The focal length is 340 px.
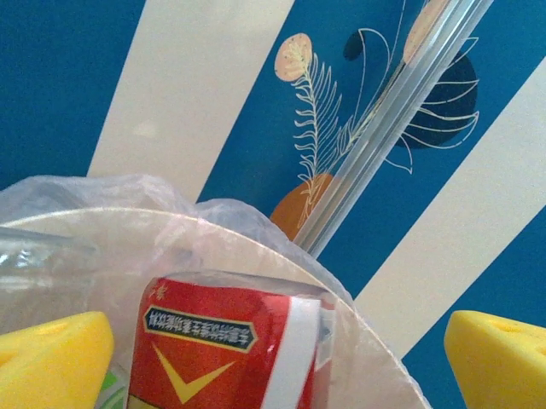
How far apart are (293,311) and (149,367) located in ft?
0.147

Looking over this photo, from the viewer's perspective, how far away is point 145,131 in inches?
11.36

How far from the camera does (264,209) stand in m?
0.482

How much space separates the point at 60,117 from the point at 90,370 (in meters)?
0.216

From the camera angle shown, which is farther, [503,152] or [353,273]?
[353,273]

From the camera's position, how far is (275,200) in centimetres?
48.4

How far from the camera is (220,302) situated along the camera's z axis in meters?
0.096

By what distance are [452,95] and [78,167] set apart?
0.485m

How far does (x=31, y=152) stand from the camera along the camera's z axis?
0.791 feet

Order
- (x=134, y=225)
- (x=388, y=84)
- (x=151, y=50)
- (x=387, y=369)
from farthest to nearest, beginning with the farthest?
(x=388, y=84)
(x=151, y=50)
(x=387, y=369)
(x=134, y=225)

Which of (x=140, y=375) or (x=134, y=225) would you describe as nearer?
(x=140, y=375)

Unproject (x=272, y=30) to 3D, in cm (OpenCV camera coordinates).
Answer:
(-0.1, -16.1, 30.8)

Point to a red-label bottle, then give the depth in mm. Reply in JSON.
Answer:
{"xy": [222, 349], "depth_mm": 90}

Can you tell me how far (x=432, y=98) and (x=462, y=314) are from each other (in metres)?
0.486

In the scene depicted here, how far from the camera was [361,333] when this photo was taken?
9.27 inches

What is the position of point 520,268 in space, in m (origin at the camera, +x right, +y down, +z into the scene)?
(0.318, 0.083, 0.426)

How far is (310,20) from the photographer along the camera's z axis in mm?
329

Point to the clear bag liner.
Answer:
(111, 192)

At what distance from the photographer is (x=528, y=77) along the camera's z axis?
429mm
